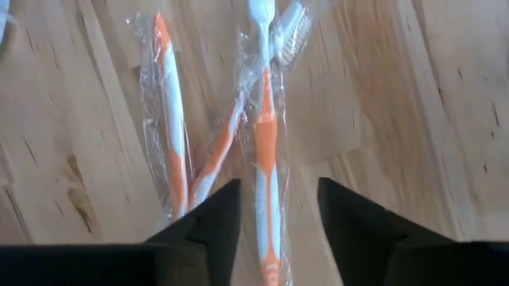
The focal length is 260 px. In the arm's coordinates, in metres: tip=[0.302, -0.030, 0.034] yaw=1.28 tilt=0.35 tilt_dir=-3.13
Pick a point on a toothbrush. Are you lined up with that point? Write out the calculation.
Toothbrush: at (172, 95)
Spot straight below the gripper: (285, 172)
Error right in the picture ≈ -0.067 m
Error up in the picture ≈ 0.045 m
Picture right, in the arm's axes = (cos(yaw), sin(yaw)) = (cos(1.28), sin(1.28)) = (0.287, 0.958)
Picture up, in the arm's axes = (-sin(yaw), cos(yaw)) = (-0.958, 0.287)
Move = error right · picture right + error up · picture up = -0.067 · (0.287, 0.958) + 0.045 · (-0.958, 0.287) = (-0.062, -0.051) m
Goal = tip + move = (0.302, -0.030) + (-0.062, -0.051) = (0.240, -0.081) m
Length of the move = √((-0.062)² + (-0.051)²) = 0.080 m
Lined up (within 0.02 m)? 0.080 ≥ 0.02, so no
